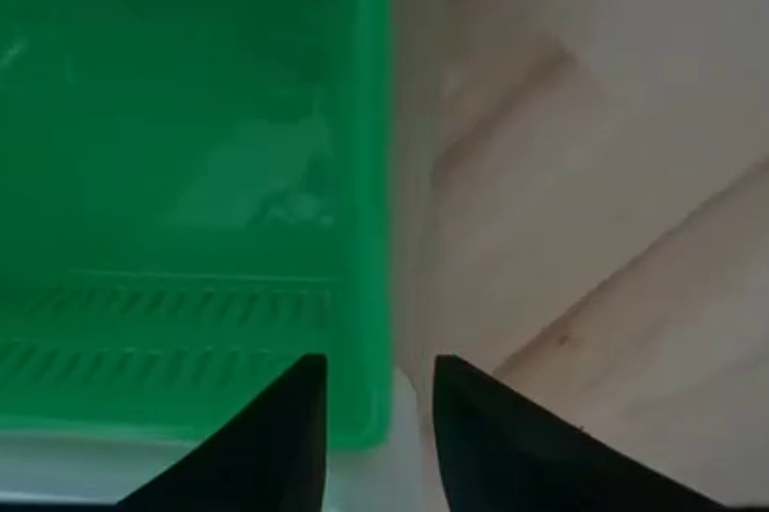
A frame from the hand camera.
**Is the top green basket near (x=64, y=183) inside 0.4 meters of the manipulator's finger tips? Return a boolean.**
true

